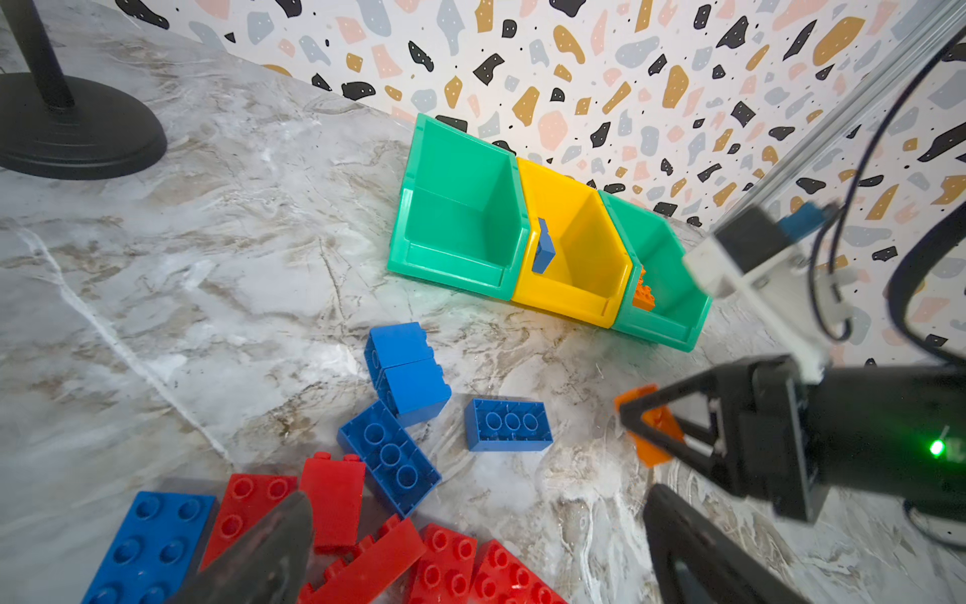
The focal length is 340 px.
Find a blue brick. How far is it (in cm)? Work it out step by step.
Position in the image: (374, 437)
Edge pixels: (355, 417), (421, 501)
Apparent size = √((421 - 355)² + (501 - 417)²) = 107 px
Actual size ≈ 6.1 cm
Distance = focal length × actual size / apparent size = 340 × 6.1 / 107 = 19.4 cm
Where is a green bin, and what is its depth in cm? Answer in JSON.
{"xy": [461, 233], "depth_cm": 39.8}
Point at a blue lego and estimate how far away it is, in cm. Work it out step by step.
Position in the image: (149, 560)
Edge pixels: (116, 533), (188, 571)
Apparent size = √((188 - 116)² + (571 - 533)²) = 81 px
Actual size ≈ 3.4 cm
Distance = focal length × actual size / apparent size = 340 × 3.4 / 81 = 14.3 cm
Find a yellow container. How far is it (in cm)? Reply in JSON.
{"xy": [598, 254], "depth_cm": 39.7}
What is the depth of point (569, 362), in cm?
34.1
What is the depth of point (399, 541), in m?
0.17
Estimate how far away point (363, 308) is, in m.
0.28
